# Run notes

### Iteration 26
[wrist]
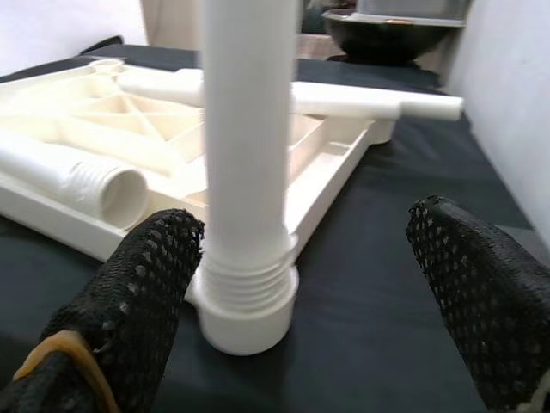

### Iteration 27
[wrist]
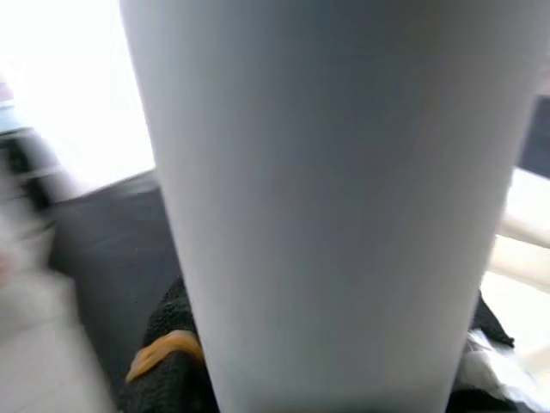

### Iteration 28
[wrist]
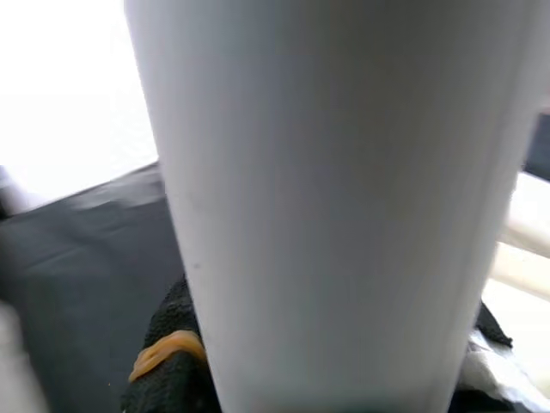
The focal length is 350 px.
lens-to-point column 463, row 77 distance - 4 cm.
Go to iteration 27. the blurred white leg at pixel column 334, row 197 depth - 4 cm.
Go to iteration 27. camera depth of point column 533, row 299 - 22 cm.
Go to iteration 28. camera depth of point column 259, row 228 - 5 cm.
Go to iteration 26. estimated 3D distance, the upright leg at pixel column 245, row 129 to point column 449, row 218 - 7 cm.
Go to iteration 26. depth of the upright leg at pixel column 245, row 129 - 12 cm.
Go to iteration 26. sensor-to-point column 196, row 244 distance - 10 cm.
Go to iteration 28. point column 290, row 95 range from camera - 4 cm.
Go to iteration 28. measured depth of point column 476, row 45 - 4 cm.
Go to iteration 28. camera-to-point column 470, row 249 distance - 5 cm.
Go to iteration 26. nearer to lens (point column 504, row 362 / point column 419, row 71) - Point column 504, row 362.
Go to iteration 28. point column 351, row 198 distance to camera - 4 cm.
